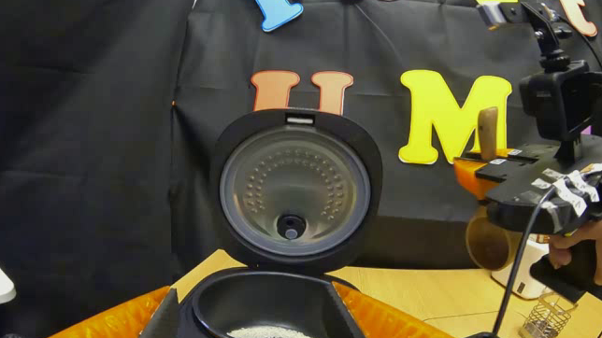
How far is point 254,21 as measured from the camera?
92.7 centimetres

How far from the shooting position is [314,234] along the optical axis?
0.380 meters

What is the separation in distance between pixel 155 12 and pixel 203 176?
67.9 centimetres

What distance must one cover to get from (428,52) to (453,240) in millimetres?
620

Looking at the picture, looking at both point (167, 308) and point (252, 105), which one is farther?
point (252, 105)

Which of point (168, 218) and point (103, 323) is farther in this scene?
point (168, 218)

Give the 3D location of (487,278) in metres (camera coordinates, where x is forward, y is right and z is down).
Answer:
(0.672, 0.549, 0.350)

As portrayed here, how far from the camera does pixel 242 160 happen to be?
34.7 cm

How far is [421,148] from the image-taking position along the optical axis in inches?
30.69

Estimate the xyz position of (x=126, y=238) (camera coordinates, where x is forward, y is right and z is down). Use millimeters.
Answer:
(776, -531, 250)

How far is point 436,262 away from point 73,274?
106.1 centimetres

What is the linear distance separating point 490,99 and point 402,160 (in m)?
0.341

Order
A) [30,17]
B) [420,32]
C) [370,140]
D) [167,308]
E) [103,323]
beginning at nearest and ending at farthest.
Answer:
[103,323] → [167,308] → [370,140] → [30,17] → [420,32]

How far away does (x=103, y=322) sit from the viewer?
3.31 inches

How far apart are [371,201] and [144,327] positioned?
0.307m

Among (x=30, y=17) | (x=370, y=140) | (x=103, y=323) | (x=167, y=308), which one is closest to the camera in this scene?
(x=103, y=323)

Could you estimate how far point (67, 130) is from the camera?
0.601 m

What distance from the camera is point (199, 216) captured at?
2.975 ft

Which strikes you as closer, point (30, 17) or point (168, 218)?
point (30, 17)

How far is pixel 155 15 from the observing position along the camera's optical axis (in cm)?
80.1

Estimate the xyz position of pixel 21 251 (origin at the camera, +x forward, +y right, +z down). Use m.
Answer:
(0.474, -0.707, 0.254)

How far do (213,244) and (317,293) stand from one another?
0.643 meters

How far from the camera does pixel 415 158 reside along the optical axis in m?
0.785
